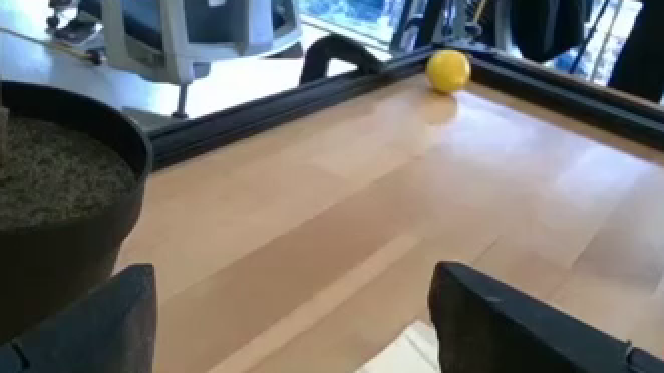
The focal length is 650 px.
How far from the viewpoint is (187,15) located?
61.56 inches

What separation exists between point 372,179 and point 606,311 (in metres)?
0.173

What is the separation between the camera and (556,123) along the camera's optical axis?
2.310 feet

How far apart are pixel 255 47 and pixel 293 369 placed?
59.78 inches

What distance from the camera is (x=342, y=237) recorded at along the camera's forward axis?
0.413 m

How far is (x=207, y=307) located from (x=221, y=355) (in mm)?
34

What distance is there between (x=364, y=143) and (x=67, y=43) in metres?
2.689

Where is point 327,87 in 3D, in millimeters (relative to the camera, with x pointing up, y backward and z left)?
(93, -619, 6)

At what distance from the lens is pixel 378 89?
0.677m

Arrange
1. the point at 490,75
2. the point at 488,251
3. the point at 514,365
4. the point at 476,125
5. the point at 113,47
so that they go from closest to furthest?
the point at 514,365 < the point at 488,251 < the point at 476,125 < the point at 490,75 < the point at 113,47

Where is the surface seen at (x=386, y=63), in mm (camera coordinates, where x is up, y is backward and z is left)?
(130, -701, -53)

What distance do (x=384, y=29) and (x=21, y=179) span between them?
3.257 m

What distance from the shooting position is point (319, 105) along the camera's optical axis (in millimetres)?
592

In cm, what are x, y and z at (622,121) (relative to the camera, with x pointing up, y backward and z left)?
(6.6, -71.4, -28.9)

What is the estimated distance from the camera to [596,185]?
0.583 m

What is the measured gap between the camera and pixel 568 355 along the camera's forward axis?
0.078 m

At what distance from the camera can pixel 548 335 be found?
8.4cm

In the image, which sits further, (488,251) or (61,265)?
(488,251)

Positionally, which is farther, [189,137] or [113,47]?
[113,47]

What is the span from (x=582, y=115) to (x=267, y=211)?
44.1cm

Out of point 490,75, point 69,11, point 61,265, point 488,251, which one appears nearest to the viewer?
point 61,265

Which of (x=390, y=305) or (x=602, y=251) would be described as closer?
(x=390, y=305)

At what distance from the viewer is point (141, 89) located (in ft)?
8.053
